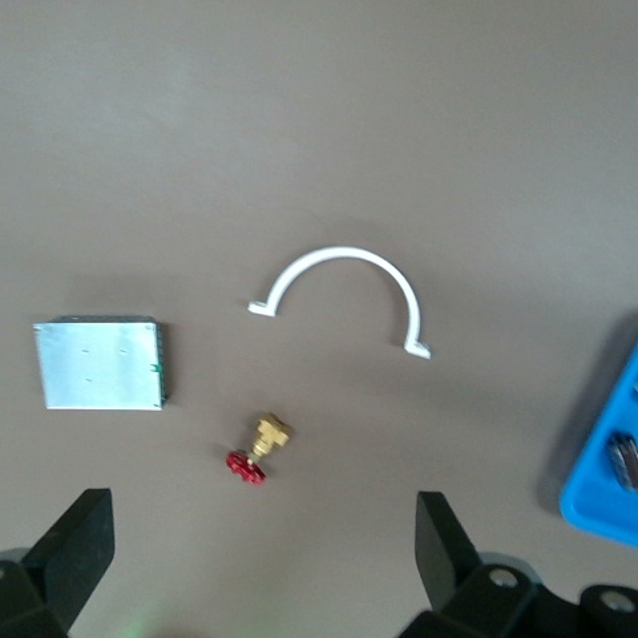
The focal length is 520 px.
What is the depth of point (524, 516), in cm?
62.1
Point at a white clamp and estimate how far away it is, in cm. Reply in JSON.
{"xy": [306, 262], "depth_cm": 54.1}
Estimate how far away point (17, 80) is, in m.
0.528
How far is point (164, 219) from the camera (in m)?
0.556
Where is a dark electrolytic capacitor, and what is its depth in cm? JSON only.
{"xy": [621, 448], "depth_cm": 56.9}
